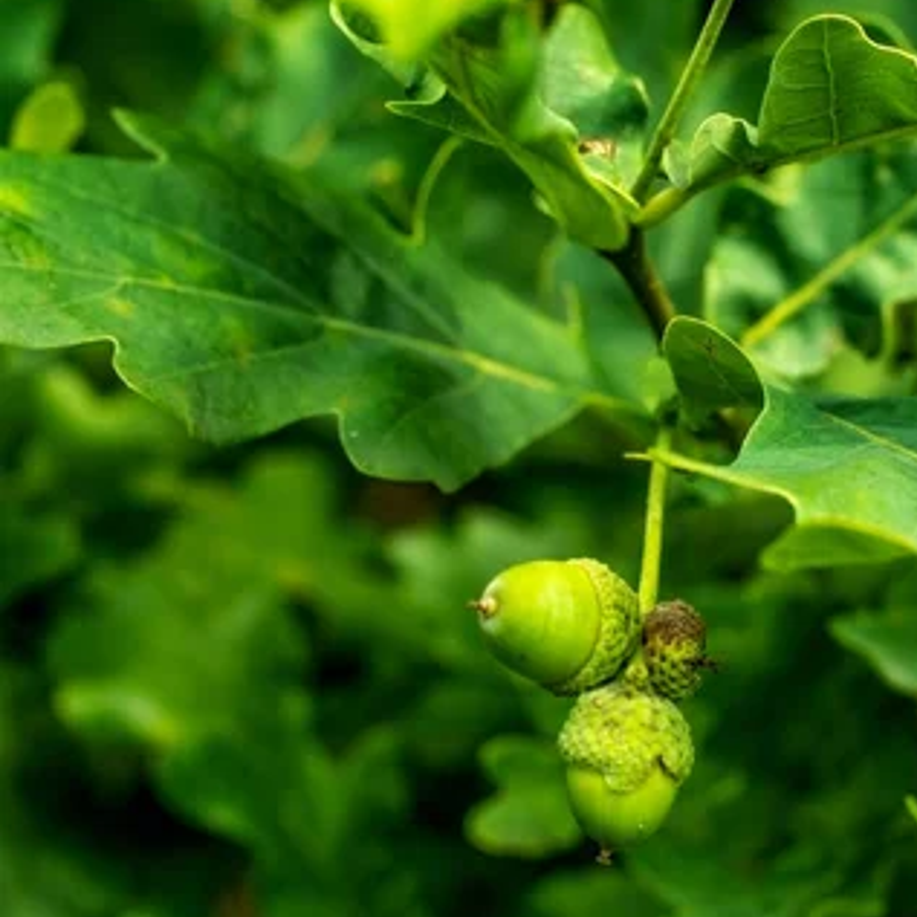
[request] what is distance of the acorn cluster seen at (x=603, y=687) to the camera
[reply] 17.7 in.
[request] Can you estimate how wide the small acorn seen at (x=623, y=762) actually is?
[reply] 0.7 in.
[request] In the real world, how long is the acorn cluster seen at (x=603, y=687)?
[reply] 1.5 in.
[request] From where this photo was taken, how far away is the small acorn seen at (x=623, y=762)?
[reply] 17.4 in.
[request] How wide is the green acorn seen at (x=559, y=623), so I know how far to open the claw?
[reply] 0.7 in.
